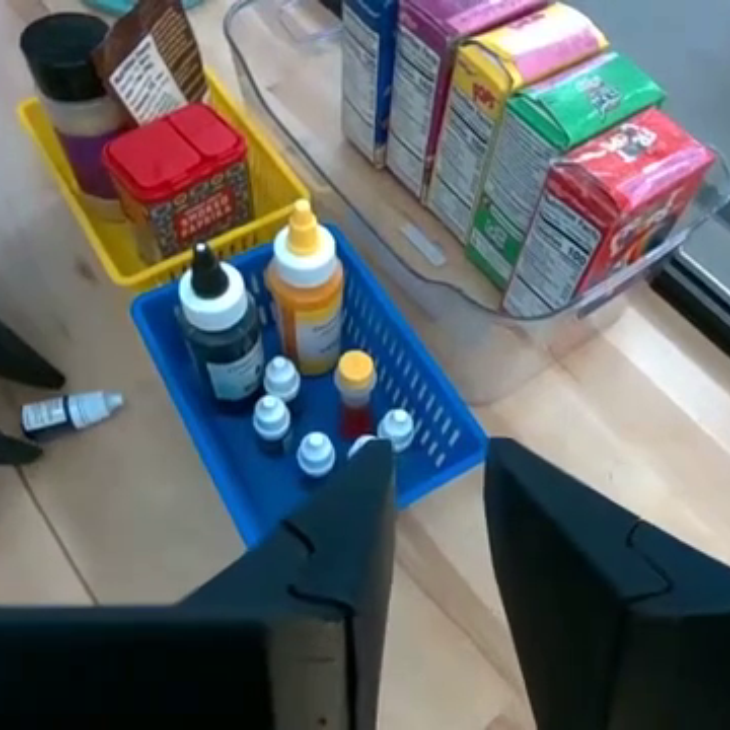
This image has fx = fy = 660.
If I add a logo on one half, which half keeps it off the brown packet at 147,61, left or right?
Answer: Right
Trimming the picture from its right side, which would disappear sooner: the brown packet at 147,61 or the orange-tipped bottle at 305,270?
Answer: The orange-tipped bottle
